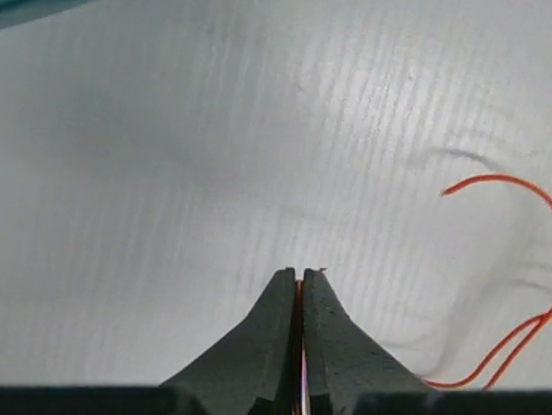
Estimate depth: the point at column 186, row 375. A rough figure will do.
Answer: 8 centimetres
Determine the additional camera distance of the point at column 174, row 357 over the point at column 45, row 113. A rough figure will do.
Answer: 3 centimetres
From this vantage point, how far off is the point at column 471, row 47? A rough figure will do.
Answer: 19 centimetres
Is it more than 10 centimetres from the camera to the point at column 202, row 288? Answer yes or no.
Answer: yes
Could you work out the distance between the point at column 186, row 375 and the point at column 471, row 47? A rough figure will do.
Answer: 16 centimetres
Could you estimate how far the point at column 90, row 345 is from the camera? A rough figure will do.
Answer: 22 centimetres
